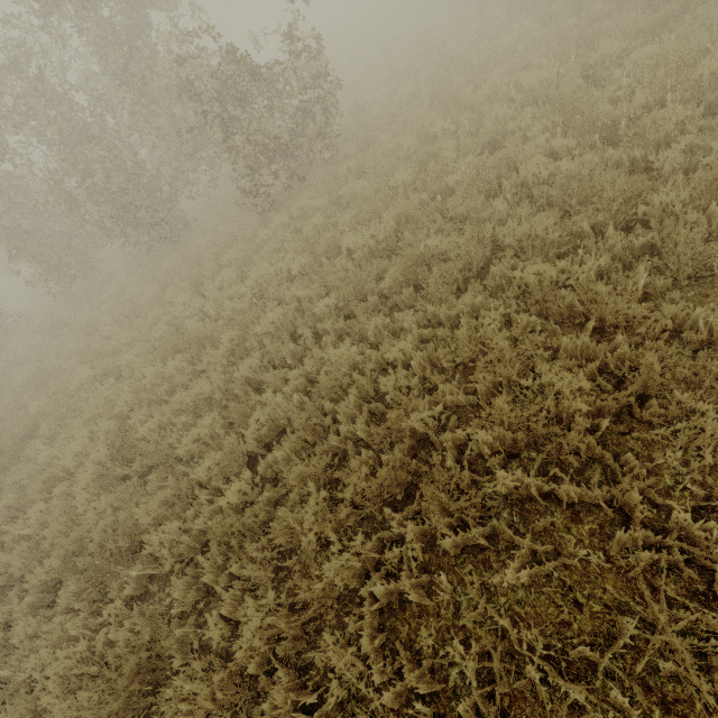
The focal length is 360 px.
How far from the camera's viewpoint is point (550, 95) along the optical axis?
6.94 m

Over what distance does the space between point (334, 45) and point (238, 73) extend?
65.4 feet

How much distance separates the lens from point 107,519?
5.21 m

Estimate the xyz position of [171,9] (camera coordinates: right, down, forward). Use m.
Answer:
(-5.20, -9.67, 9.94)

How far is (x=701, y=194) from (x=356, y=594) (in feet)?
19.7

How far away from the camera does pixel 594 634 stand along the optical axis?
2695mm

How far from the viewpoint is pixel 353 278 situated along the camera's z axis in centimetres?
602

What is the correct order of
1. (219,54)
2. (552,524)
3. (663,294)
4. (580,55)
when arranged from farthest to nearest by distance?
(219,54)
(580,55)
(663,294)
(552,524)

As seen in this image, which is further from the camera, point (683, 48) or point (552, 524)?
point (683, 48)

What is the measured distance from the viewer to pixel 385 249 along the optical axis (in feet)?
22.5

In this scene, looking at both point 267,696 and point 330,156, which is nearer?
point 267,696

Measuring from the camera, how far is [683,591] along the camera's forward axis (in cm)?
262

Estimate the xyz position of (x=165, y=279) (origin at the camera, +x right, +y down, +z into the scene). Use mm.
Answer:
(-5500, -2248, 10203)

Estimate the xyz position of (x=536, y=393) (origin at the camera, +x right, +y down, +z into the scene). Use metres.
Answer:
(1.98, 0.38, 3.99)

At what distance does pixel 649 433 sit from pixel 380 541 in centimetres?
276

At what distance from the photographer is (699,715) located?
7.48 ft

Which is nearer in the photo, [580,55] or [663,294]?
[663,294]

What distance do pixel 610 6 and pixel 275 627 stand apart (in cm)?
1378

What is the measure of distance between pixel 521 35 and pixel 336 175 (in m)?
6.11

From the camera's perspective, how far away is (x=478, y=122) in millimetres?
7566

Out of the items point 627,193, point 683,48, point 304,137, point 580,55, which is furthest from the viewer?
point 304,137

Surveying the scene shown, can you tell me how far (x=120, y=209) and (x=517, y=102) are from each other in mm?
11177

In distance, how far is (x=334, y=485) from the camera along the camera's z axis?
4.44 meters
